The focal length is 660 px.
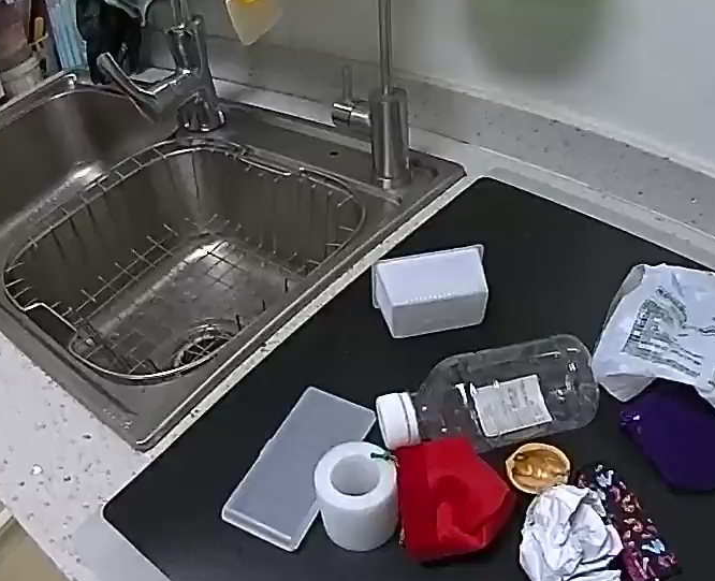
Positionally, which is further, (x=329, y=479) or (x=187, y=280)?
(x=187, y=280)

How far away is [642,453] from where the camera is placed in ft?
1.222

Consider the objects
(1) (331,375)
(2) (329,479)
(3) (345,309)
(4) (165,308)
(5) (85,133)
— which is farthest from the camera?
(5) (85,133)

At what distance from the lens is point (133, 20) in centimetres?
86.8

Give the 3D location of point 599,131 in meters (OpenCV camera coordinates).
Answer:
(0.214, -0.152, 0.564)

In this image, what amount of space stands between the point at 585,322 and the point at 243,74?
0.585 metres

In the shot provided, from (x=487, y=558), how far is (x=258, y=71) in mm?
682

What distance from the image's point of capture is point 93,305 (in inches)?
28.00

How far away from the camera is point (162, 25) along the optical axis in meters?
0.766

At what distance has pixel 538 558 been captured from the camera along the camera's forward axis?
11.80 inches

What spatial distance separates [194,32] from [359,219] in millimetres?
301

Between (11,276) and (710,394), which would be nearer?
(710,394)

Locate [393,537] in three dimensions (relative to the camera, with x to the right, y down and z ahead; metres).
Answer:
(0.018, 0.136, 0.347)

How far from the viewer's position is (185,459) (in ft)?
1.320

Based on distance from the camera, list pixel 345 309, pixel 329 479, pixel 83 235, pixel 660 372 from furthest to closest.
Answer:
pixel 83 235, pixel 345 309, pixel 660 372, pixel 329 479

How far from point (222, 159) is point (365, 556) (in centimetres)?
50.0

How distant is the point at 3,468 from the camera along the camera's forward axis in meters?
0.412

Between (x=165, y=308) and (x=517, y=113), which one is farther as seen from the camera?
(x=165, y=308)

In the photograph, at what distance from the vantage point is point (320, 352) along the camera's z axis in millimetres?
461

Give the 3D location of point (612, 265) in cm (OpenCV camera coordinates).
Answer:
(20.5, -2.5, 50.9)

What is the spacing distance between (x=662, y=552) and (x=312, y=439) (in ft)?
0.699

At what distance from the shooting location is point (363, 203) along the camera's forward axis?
61.3cm

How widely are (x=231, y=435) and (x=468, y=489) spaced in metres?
0.168
